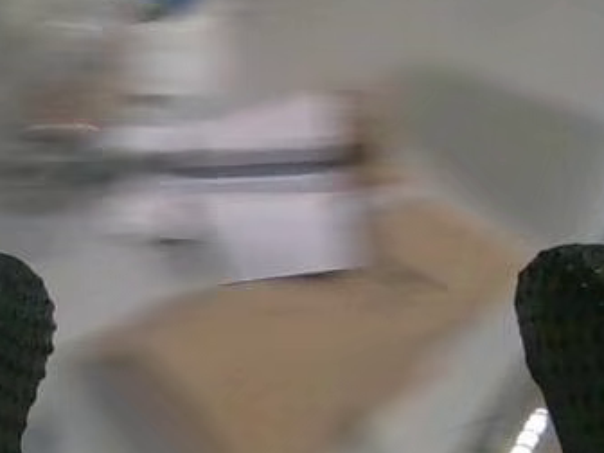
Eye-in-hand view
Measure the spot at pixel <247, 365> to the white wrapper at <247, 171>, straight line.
8.9 cm

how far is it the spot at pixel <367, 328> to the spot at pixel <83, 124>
12.0 cm

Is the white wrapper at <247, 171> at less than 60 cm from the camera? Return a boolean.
True

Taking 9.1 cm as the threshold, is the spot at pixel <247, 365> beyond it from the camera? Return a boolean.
True

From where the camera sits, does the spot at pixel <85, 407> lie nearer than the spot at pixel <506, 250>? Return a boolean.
True

